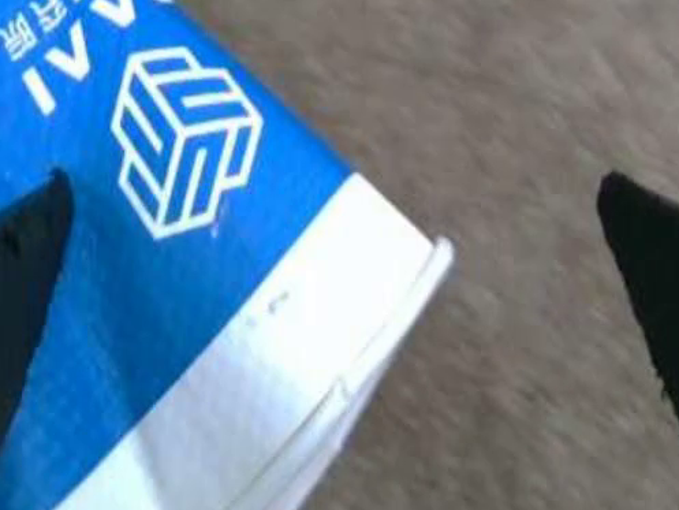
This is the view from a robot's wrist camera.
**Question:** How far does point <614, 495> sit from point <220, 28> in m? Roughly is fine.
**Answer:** 0.13 m

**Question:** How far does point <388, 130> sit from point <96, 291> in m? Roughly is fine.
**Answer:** 0.09 m

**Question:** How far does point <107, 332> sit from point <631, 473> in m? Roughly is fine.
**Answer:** 0.13 m

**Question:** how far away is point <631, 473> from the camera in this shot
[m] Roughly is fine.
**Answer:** 0.17 m

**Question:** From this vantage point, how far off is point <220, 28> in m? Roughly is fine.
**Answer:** 0.18 m

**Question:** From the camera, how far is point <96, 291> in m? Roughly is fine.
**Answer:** 0.12 m

